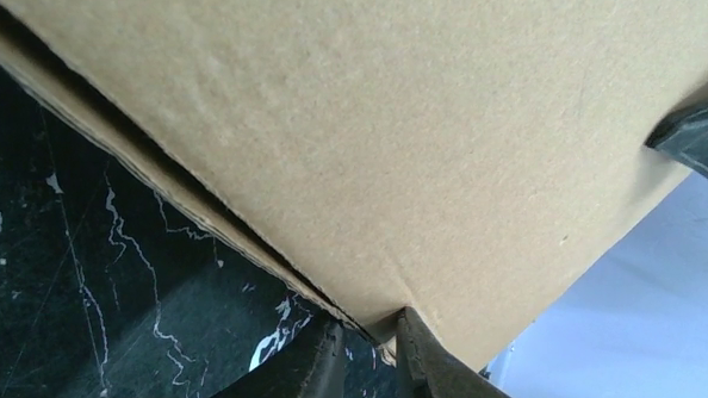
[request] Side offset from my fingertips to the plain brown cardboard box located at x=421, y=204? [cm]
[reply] 1.4 cm to the right.
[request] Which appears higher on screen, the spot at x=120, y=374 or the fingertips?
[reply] The fingertips.
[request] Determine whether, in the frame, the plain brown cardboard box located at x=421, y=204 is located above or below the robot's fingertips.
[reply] Above.
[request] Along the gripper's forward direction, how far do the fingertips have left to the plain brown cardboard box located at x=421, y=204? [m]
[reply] Approximately 0.008 m.
